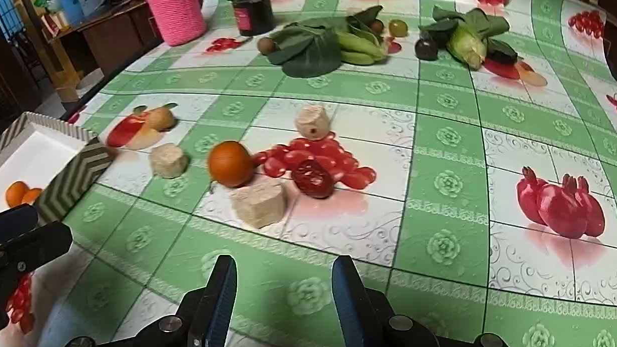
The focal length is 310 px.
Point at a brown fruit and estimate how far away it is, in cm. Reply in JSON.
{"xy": [230, 166], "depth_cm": 19.9}
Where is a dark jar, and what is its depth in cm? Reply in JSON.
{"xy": [252, 10], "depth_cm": 38.4}
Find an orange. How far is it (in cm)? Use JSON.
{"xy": [14, 196], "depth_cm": 22.8}
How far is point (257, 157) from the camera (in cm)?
23.3
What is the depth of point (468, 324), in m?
0.12
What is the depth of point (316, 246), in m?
0.17
